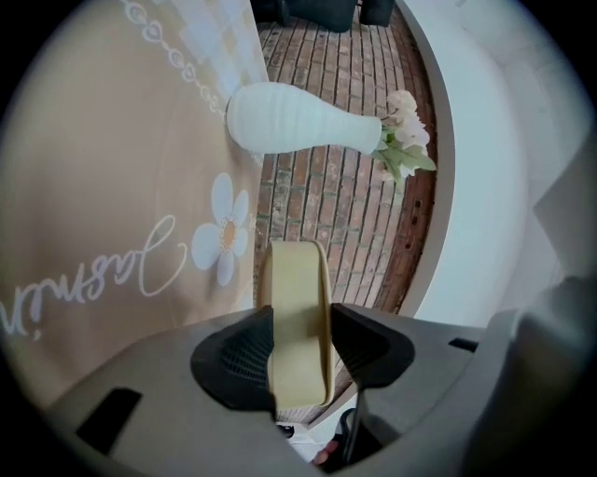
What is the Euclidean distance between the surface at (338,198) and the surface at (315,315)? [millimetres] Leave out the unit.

486

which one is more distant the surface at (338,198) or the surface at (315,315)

surface at (338,198)

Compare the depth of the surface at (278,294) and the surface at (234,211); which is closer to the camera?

surface at (278,294)

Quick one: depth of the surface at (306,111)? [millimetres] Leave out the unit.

141

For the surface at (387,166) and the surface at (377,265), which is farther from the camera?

surface at (377,265)

